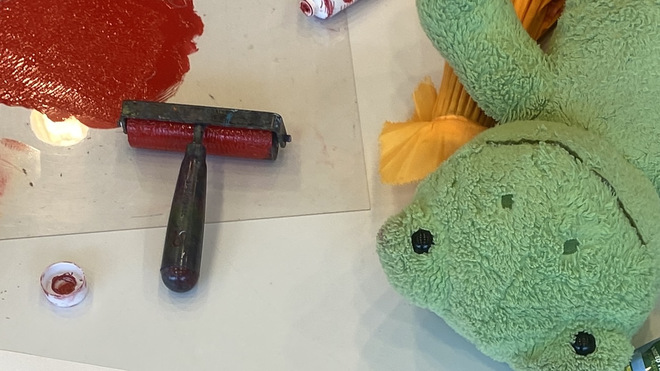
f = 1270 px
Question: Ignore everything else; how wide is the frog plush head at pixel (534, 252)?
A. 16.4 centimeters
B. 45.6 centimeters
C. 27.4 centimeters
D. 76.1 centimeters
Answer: A

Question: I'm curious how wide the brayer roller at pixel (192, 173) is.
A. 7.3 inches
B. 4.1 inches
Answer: B

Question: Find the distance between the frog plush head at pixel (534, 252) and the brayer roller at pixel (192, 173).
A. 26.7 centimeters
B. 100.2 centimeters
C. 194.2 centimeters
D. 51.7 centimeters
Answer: A

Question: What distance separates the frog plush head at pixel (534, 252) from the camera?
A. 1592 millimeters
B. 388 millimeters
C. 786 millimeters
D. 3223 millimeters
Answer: C

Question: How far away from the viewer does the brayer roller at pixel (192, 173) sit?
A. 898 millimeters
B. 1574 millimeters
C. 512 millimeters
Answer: A

